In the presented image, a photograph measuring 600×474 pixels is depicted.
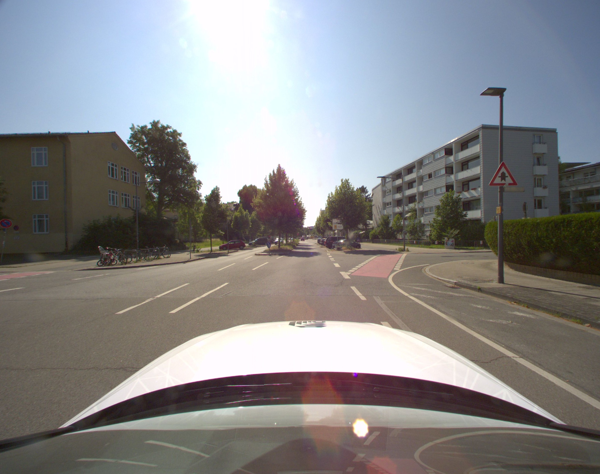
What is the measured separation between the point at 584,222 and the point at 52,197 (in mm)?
39023

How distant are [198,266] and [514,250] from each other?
1439 cm

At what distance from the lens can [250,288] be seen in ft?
22.0

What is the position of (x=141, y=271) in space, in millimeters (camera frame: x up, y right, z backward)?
(-1783, -8138, -11250)

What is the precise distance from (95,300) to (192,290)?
218 cm

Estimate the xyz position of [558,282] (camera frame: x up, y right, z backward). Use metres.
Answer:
(-1.34, 7.36, -6.49)

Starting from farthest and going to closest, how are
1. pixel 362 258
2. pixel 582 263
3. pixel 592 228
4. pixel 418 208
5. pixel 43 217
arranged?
pixel 418 208 > pixel 43 217 > pixel 362 258 > pixel 582 263 > pixel 592 228

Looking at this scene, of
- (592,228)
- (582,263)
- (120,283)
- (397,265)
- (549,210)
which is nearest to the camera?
(592,228)

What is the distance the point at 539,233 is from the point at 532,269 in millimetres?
1609

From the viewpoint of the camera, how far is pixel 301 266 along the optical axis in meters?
11.4

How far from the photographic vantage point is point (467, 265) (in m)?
10.9

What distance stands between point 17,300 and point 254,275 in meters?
6.37

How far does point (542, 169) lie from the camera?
27.7 meters

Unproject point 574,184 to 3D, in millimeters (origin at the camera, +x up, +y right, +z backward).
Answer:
(9951, 53576, -44451)

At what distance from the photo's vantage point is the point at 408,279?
8.15 meters

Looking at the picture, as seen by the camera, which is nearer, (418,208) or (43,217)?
(43,217)

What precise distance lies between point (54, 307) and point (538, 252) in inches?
532

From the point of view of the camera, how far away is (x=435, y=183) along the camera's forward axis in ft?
114

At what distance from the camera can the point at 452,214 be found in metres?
24.5

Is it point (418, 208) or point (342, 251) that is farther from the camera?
point (418, 208)

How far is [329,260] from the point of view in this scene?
47.9 ft

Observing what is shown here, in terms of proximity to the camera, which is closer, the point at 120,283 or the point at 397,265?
the point at 120,283

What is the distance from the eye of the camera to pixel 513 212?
27.4m
